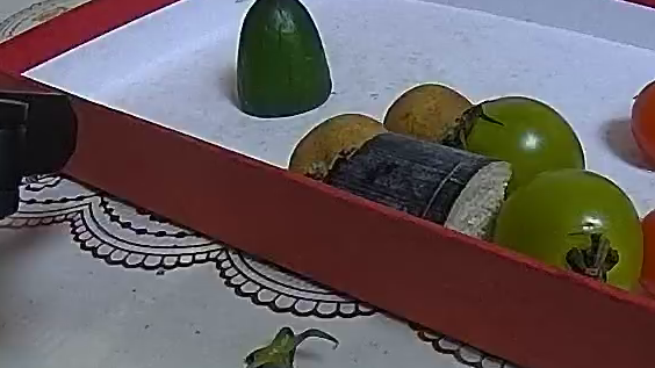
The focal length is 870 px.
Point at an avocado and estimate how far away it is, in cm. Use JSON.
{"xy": [283, 71], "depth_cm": 26.6}
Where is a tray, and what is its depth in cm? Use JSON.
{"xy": [560, 323], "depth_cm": 16.7}
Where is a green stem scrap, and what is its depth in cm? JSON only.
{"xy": [283, 358], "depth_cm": 19.0}
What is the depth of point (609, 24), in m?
0.322
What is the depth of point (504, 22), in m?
0.337
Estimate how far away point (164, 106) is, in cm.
28.5
